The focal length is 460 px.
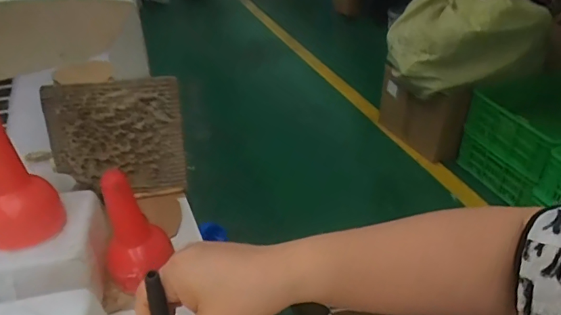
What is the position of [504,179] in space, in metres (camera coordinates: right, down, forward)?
(0.836, 0.082, 1.705)

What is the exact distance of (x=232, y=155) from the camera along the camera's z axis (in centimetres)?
215.1

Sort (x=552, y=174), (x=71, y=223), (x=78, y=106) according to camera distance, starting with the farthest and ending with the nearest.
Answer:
(x=552, y=174) > (x=78, y=106) > (x=71, y=223)

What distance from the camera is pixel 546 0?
2338 millimetres

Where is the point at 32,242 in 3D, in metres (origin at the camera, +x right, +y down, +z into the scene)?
(-0.239, 0.082, 0.442)

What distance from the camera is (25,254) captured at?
0.42m

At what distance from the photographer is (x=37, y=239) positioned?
0.44m

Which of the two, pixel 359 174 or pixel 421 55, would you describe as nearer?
pixel 421 55

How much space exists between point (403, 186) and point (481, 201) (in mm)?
316

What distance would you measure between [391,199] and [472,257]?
1728 millimetres

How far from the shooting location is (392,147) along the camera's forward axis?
2058 millimetres

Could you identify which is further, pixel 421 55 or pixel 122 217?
pixel 421 55

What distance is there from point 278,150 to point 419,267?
68.52 inches

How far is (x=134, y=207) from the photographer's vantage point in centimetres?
46.8

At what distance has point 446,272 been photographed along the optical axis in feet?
1.11

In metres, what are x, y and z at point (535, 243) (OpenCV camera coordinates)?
(0.173, 0.059, 0.311)

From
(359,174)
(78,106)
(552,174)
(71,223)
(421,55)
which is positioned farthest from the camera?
(359,174)

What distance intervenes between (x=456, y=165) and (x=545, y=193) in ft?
1.44

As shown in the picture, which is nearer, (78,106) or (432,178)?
(78,106)

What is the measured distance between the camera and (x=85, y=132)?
626 mm

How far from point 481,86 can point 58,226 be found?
1.73 meters

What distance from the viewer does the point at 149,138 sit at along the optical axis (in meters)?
0.65

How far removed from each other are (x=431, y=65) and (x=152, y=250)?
4.999ft
